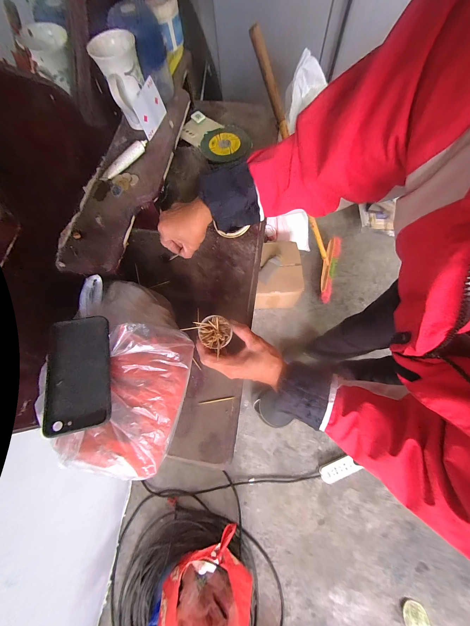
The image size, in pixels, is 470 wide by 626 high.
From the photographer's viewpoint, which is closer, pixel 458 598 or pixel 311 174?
pixel 311 174

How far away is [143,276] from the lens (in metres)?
0.454

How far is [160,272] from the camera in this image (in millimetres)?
454

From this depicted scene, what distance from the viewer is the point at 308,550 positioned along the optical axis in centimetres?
84.7

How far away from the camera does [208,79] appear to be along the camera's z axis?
131.1 centimetres

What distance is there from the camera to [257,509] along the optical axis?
2.981 feet

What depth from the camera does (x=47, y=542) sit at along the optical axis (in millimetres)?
580

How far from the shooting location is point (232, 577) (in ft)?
2.127

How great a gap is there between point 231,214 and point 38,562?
37.91 inches

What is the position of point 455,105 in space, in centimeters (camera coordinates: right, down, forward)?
(13.5, -12.7, 13.1)

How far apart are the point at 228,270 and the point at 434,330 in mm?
339

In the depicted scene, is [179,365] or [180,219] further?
[180,219]

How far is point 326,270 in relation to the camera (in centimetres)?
112.3

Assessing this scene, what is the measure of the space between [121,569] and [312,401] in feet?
3.975

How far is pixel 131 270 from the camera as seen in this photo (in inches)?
18.10

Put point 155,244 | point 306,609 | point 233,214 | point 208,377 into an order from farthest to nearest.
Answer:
point 306,609 > point 155,244 > point 208,377 > point 233,214

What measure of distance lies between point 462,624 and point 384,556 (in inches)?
12.95

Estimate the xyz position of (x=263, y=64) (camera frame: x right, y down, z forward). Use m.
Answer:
(0.065, -0.560, 0.484)

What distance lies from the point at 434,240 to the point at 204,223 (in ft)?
0.995

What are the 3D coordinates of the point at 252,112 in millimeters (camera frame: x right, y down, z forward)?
(48, -558, 598)

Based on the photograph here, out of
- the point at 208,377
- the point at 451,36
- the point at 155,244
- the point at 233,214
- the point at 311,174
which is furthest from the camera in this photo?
the point at 155,244

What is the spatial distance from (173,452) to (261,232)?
445 millimetres

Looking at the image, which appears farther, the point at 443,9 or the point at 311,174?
the point at 311,174
